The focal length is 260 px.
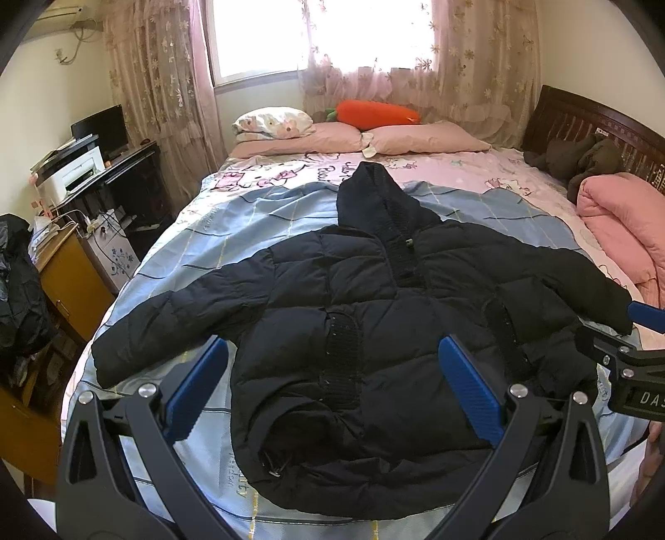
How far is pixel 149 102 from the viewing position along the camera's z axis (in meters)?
1.12

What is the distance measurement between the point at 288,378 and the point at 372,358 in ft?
0.40

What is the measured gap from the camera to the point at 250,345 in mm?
349

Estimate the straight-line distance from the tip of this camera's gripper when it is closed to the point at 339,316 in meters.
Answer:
0.27

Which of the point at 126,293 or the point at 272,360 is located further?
the point at 126,293

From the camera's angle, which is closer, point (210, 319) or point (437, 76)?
point (210, 319)

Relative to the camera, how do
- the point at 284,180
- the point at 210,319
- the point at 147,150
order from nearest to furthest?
1. the point at 210,319
2. the point at 284,180
3. the point at 147,150

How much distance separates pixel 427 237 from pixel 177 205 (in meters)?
1.83

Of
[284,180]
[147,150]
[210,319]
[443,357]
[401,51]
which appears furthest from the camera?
[147,150]

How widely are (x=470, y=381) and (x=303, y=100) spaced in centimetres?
162.5

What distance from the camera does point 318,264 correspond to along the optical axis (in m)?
0.49

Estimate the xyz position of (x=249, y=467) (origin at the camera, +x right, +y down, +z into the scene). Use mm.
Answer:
(-95, 229, 210)

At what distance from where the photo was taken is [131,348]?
32.4 cm

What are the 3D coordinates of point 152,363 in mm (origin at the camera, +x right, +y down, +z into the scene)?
(-321, 176, 346)

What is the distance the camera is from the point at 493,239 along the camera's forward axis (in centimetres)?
51.5

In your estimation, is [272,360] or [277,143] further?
[277,143]

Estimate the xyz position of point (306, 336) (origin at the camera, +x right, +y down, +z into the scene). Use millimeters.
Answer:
(-37, 102, 354)

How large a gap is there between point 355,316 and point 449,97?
1.57 m

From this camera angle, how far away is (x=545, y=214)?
0.65 m

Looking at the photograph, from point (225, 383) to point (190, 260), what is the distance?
13.08 inches

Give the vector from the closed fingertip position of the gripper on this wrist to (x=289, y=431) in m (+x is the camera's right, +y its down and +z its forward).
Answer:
(-0.049, 0.154, 0.110)

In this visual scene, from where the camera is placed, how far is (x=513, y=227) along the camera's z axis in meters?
0.62

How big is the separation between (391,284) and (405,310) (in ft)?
0.24

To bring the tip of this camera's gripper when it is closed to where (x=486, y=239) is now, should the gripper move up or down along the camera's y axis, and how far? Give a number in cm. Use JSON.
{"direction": "up", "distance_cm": 9.4}

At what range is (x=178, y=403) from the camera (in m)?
0.07

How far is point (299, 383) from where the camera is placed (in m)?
0.31

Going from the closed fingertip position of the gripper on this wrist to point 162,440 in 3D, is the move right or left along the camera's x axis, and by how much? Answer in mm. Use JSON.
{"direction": "left", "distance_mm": 48}
